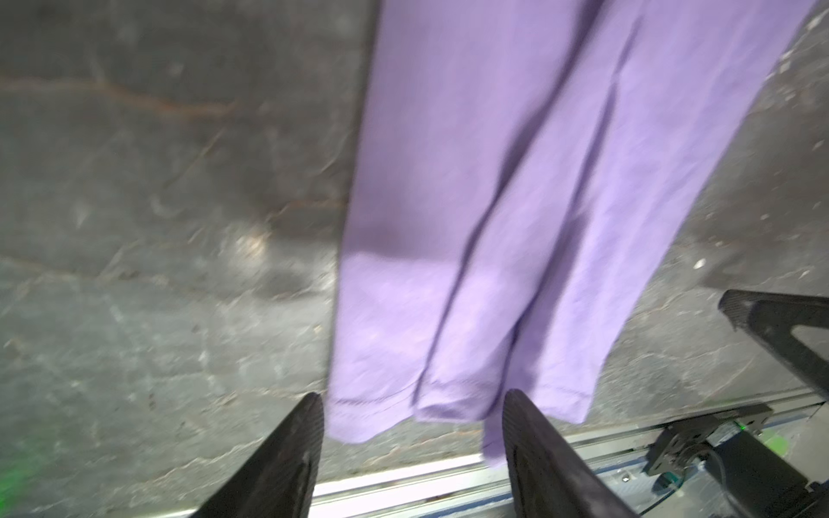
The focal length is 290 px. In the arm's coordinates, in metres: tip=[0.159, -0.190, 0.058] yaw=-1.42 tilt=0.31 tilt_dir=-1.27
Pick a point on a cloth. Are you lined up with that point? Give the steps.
Cloth: pixel (551, 119)
Going straight down, the gripper lands at: (380, 319)
Error right in the image ≈ 0.069 m
Error up in the image ≈ 0.081 m
Image right, in the arm's axes = (cos(yaw), sin(yaw)) = (cos(-1.42), sin(-1.42)) = (0.150, -0.989)
Image up, in the arm's axes = (-sin(yaw), cos(yaw)) = (0.989, 0.150)
Move = error right × image right + error up × image up = 0.069 × (0.150, -0.989) + 0.081 × (0.989, 0.150) = (0.090, -0.056) m
Goal = tip + move = (0.159, -0.190) + (0.090, -0.056) = (0.249, -0.246) m
Distance to move = √(0.090² + (-0.056)²) = 0.106 m
Lined up (within 0.02 m)? 0.106 ≥ 0.02, so no
